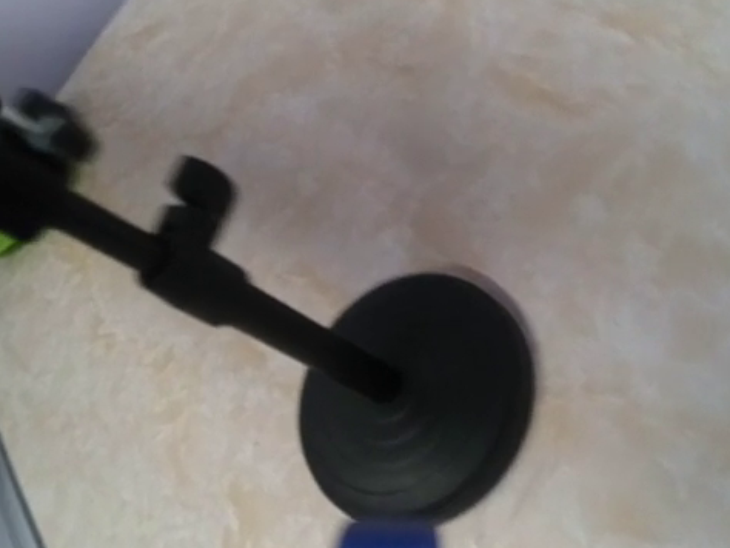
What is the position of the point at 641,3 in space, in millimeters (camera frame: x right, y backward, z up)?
(133, -355, 130)

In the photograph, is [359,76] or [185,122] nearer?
[359,76]

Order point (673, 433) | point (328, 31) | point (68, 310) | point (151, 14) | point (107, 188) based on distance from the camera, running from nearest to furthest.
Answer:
point (673, 433) → point (328, 31) → point (68, 310) → point (107, 188) → point (151, 14)

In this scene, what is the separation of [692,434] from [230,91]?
387mm

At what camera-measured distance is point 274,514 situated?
1.180ft

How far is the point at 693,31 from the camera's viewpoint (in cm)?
33.0

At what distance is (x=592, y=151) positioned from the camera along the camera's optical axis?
0.338 meters

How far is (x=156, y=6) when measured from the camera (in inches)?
26.30

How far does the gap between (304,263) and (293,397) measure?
0.074 m

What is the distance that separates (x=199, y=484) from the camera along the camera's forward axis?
1.301 feet

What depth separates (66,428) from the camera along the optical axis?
0.487 metres

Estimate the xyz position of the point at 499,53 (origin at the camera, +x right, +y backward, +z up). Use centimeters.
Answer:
(7.0, -39.6, 11.5)

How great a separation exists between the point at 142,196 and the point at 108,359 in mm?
123

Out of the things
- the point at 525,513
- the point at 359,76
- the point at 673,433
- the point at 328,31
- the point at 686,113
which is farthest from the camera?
the point at 328,31

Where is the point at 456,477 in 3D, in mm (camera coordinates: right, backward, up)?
(35, -296, -79)

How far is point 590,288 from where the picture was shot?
312mm

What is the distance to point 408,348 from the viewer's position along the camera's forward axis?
328mm

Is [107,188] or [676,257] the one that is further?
[107,188]

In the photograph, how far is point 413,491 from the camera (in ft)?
0.995

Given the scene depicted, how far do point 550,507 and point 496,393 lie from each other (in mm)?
48

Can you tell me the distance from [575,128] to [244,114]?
24.2 centimetres

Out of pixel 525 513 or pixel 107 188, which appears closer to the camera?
pixel 525 513

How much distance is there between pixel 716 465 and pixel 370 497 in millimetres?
136
